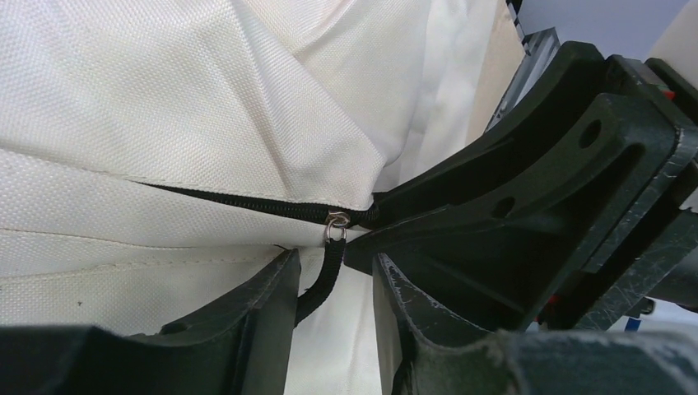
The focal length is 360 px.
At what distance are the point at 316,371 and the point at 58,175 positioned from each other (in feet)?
0.493

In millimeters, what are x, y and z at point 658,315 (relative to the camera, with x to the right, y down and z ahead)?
(230, 88, 265)

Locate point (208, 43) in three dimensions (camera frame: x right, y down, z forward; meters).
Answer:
(-0.044, -0.047, 0.106)

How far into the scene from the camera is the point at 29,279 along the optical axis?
109 millimetres

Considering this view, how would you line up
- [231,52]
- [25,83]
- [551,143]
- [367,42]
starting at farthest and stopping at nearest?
[367,42] > [551,143] > [231,52] > [25,83]

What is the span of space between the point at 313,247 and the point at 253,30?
89 millimetres

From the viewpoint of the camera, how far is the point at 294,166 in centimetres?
12.6

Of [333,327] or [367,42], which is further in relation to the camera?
[333,327]

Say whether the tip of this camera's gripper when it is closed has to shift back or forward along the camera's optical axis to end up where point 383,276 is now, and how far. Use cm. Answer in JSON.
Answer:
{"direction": "back", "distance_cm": 3.8}

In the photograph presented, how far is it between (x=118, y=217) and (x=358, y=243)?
0.301ft

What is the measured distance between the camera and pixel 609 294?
4.43 inches

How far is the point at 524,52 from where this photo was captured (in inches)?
17.23

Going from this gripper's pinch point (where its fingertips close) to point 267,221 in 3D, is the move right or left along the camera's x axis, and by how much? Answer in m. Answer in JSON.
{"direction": "left", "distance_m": 0.023}

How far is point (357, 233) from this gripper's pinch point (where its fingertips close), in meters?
0.017

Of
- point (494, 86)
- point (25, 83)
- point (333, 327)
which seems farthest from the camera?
point (494, 86)

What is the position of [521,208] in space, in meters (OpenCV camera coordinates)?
(0.051, 0.003, 0.108)

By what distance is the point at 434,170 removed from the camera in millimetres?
162

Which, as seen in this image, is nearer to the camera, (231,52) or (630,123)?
(630,123)

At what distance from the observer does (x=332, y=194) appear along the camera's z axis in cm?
14.1

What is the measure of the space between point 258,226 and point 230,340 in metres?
0.066

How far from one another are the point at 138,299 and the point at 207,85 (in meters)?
0.081

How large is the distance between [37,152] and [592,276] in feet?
0.548

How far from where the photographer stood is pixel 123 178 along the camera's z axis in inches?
3.91

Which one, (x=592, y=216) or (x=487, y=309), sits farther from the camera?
(x=487, y=309)

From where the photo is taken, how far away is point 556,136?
136 mm

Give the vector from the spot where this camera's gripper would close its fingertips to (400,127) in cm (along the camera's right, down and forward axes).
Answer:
(3.0, -5.9, 2.5)

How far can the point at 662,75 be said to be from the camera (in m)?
0.114
